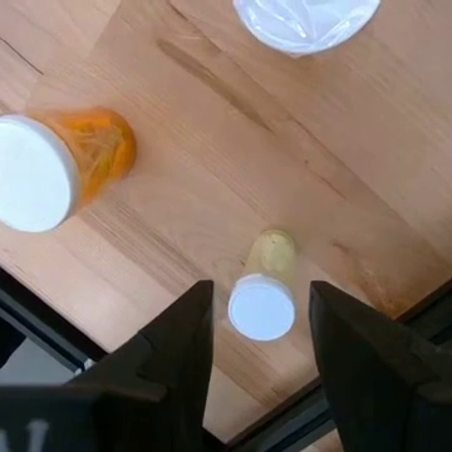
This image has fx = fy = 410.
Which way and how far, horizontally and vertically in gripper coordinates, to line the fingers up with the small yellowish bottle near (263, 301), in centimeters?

right 0.2 centimeters, then down 2.5 centimeters

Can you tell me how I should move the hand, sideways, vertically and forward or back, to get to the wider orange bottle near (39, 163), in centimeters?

left 7.8 centimeters, then up 2.7 centimeters, then forward 4.6 centimeters

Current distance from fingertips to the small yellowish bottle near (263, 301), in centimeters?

approx. 4.5 centimeters

